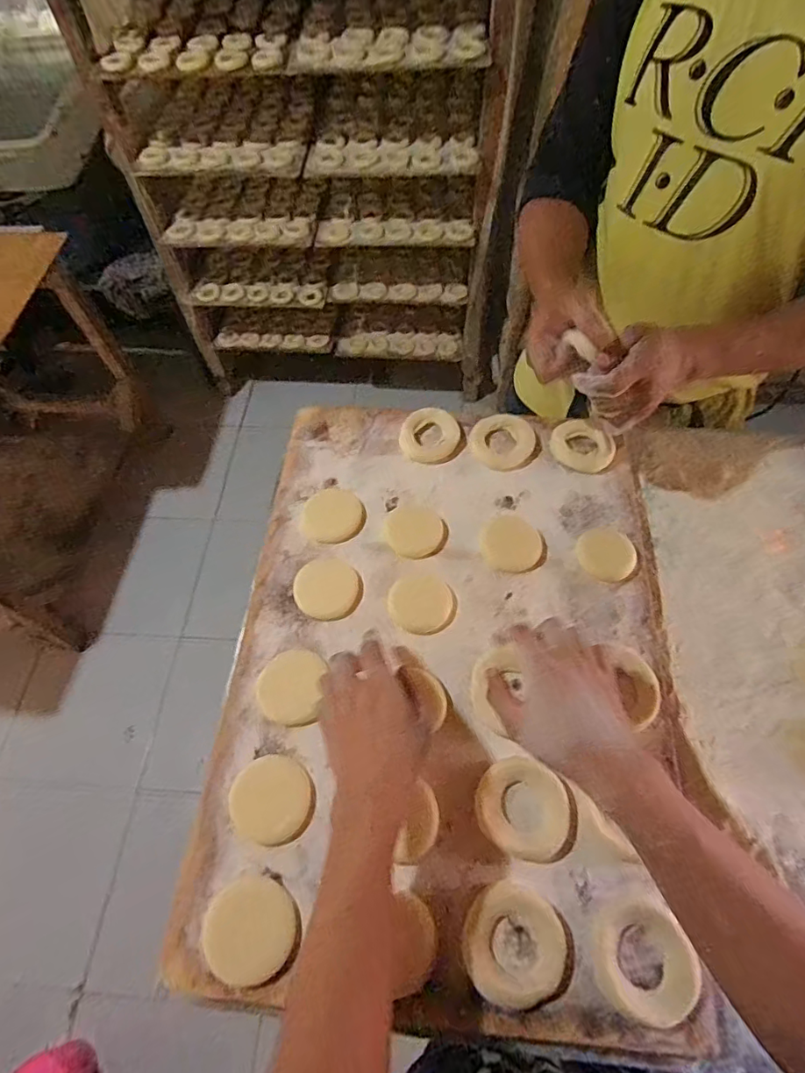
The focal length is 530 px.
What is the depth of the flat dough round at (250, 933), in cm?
42.4
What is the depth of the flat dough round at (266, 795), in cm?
47.3
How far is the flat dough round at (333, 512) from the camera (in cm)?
61.8
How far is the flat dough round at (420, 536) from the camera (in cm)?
60.5
